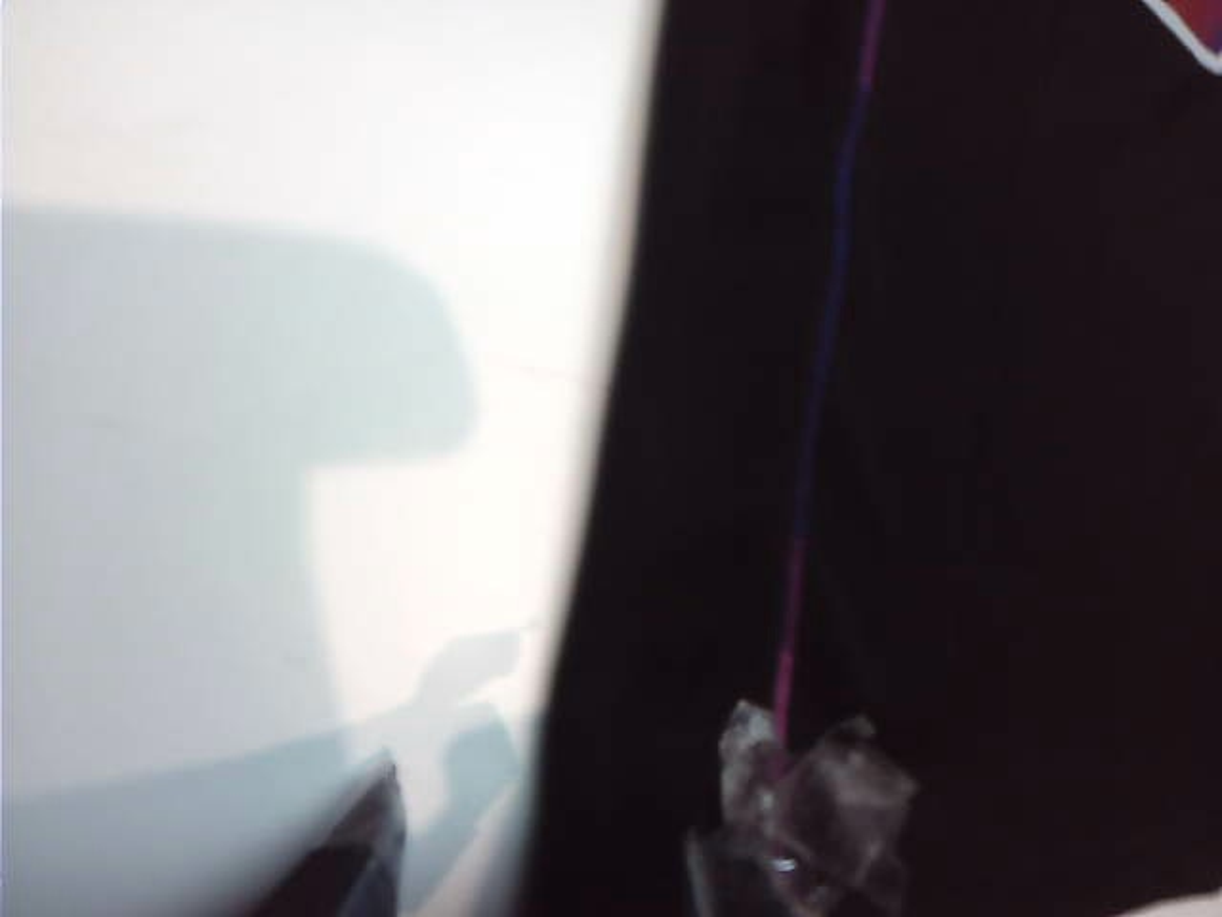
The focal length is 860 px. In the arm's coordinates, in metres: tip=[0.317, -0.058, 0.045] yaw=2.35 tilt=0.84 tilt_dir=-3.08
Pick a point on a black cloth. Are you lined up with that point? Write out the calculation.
Black cloth: at (1016, 606)
Where the gripper would land if lowered straight down: (454, 763)
Offset right in the image ≈ 0.135 m
Offset up in the image ≈ 0.017 m
Image right, in the arm's axes = (cos(yaw), sin(yaw)) = (cos(2.35), sin(2.35)) = (-0.703, 0.711)
Image up, in the arm's axes = (-sin(yaw), cos(yaw)) = (-0.711, -0.703)
Move = offset right × image right + offset up × image up = 0.135 × (-0.703, 0.711) + 0.017 × (-0.711, -0.703) = (-0.107, 0.084) m
Target = tip + move = (0.317, -0.058) + (-0.107, 0.084) = (0.210, 0.026) m
Distance to move = √((-0.107)² + 0.084²) = 0.136 m
Lined up (within 0.02 m)? 0.136 ≥ 0.02, so no
